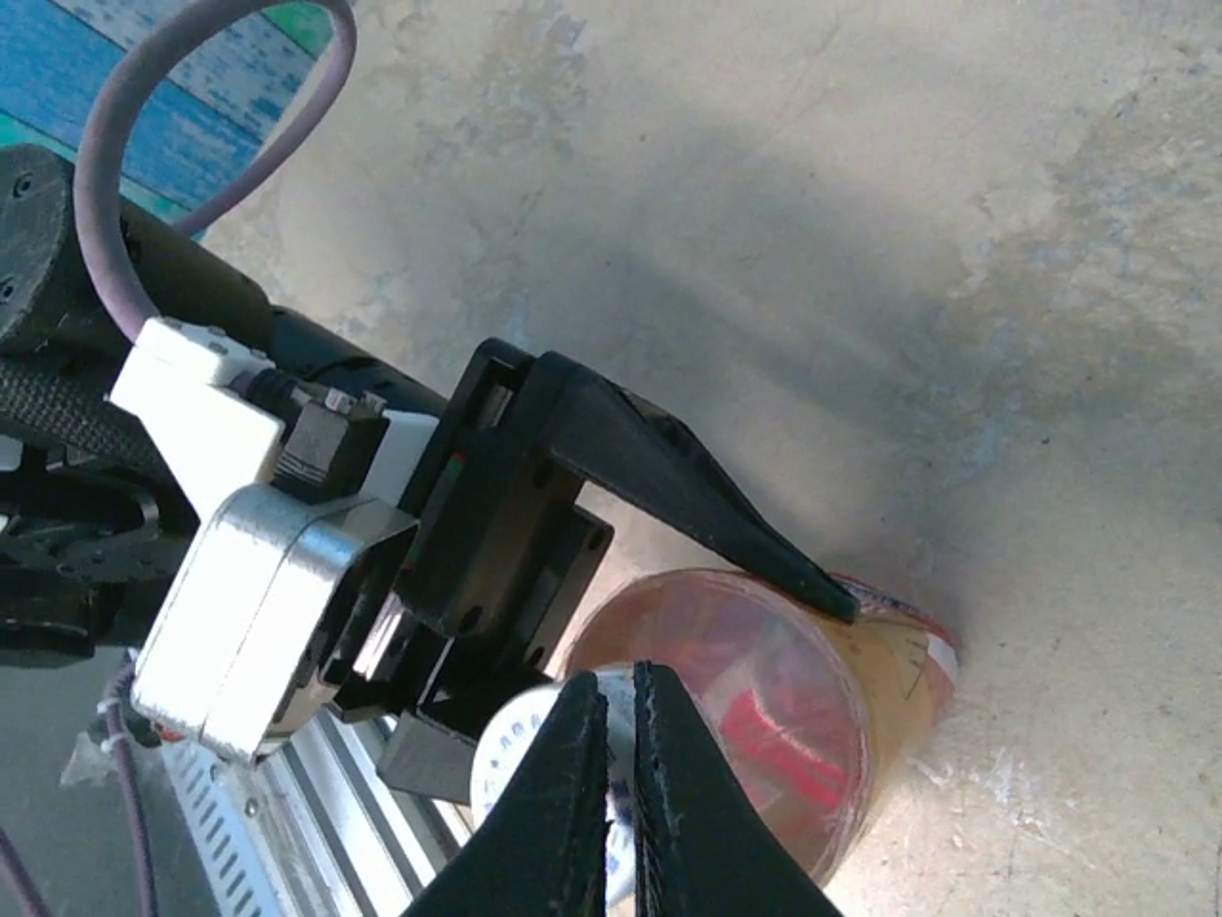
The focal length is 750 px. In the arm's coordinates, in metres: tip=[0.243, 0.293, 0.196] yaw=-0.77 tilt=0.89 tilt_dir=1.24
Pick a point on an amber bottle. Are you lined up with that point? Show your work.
Amber bottle: pixel (802, 698)
Where the gripper would land, going straight down: (637, 708)
Offset right in the picture ≈ 0.009 m
Offset up in the picture ≈ 0.001 m
Picture right, in the arm's axes = (cos(yaw), sin(yaw)) = (cos(-0.77), sin(-0.77)) = (0.718, -0.696)
Picture up, in the arm's axes = (-sin(yaw), cos(yaw)) = (0.696, 0.718)
Move = offset right × picture right + offset up × picture up = 0.009 × (0.718, -0.696) + 0.001 × (0.696, 0.718) = (0.007, -0.006) m
Goal = tip + move = (0.243, 0.293) + (0.007, -0.006) = (0.250, 0.287) m
Length of the move = √(0.007² + (-0.006)²) = 0.009 m
Lined up (within 0.02 m)? 0.009 < 0.02, so yes
